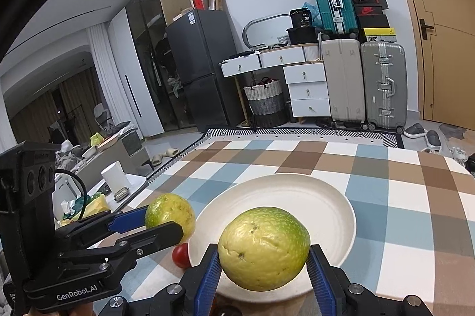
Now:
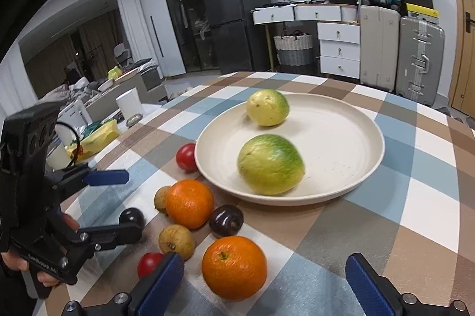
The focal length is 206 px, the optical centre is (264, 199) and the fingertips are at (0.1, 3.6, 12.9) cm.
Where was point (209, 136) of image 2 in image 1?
[200, 230]
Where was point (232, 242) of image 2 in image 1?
out of view
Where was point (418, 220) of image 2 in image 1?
[393, 283]
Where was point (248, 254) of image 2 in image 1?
out of view
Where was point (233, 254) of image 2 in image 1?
out of view
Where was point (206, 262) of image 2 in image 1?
out of view
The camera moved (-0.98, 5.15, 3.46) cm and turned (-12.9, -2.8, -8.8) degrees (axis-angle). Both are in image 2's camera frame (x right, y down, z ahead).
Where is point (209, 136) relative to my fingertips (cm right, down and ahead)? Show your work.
Same point in image 1: (200, 230)
Lens distortion: too large to triangulate
Estimated depth: about 24.2 cm
Right of the camera: about -6.9 cm
Down from the camera: about -8.0 cm
From the fingertips = (right, down, depth) - fingertips = (-6.9, -8.0, 24.2) - (0.1, 3.6, 12.9) = (-7.0, -11.6, 11.3) cm
Is that point where the fingertips would close? no
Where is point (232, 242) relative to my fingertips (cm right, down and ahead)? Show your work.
Same point in image 1: out of view, so can't triangulate
Estimated depth: about 13.0 cm
Right of the camera = (x - centre x) * depth / focal length = (232 - 264) * 13.0 / 206 = -2.0 cm
Down from the camera = (y - centre y) * depth / focal length = (242 - 199) * 13.0 / 206 = 2.7 cm
From the fingertips = (right, down, depth) - fingertips = (-2.0, 2.7, 13.0) - (0.1, 3.6, 12.9) = (-2.1, -0.9, 0.1) cm
Is that point where the fingertips would close? maybe
